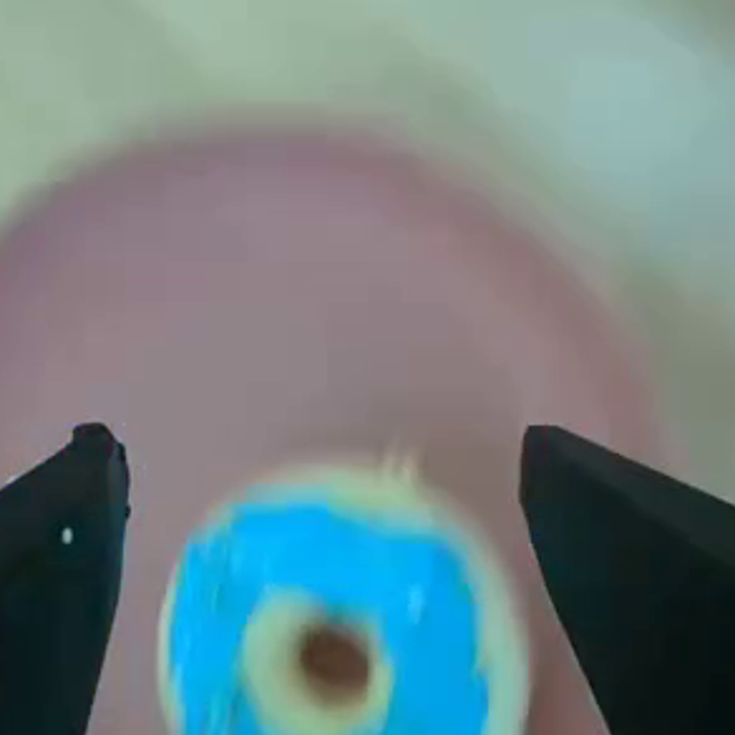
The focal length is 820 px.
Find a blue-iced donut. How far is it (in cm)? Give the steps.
Position in the image: (336, 645)
Endpoints: (164, 616), (509, 616)
Size in the image = 509 - 164 = 345 px
Physical size ≈ 6.9 cm
Depth = focal length · physical size / size in the image = 820 · 6.9 / 345 = 16.4 cm
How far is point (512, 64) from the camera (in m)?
0.203
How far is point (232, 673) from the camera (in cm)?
16.2
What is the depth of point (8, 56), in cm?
25.9
